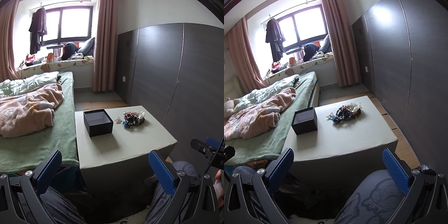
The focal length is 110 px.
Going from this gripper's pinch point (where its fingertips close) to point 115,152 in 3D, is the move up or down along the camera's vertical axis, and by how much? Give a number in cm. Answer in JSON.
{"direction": "down", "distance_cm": 10.0}

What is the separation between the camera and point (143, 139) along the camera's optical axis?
0.43 meters

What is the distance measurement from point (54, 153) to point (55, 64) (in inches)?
77.34

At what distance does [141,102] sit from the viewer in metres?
1.30

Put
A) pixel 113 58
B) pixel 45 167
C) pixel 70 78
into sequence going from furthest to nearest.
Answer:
1. pixel 113 58
2. pixel 70 78
3. pixel 45 167

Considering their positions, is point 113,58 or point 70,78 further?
point 113,58

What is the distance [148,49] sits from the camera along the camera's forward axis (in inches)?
39.82

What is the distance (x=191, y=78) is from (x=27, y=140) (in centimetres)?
106.0

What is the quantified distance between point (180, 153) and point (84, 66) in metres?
1.92

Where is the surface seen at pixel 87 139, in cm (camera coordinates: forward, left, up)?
(40.6, 9.6, -10.9)

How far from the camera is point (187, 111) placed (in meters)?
0.68

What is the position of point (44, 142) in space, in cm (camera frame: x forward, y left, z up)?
(35.5, 27.5, -12.2)

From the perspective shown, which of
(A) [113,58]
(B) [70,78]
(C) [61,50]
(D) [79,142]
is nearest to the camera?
(D) [79,142]

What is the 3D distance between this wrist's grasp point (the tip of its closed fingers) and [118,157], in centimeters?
24.4

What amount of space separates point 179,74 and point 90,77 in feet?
5.18

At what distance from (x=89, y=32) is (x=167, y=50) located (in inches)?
90.80

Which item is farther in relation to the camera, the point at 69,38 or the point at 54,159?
the point at 69,38

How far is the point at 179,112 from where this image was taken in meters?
0.76

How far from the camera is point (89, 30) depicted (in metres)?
2.11

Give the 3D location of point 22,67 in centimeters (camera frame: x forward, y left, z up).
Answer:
(138.2, 168.8, 90.4)

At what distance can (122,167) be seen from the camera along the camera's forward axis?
1.161ft

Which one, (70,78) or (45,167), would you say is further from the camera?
(70,78)

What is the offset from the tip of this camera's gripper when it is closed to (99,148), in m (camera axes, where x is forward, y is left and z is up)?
(0.246, 0.038, -0.090)

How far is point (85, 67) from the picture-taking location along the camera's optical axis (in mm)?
1791

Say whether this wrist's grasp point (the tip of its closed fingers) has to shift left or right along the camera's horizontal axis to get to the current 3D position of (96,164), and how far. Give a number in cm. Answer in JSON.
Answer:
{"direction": "left", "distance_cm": 3.8}

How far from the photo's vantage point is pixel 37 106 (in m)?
0.42

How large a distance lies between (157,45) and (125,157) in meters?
1.07
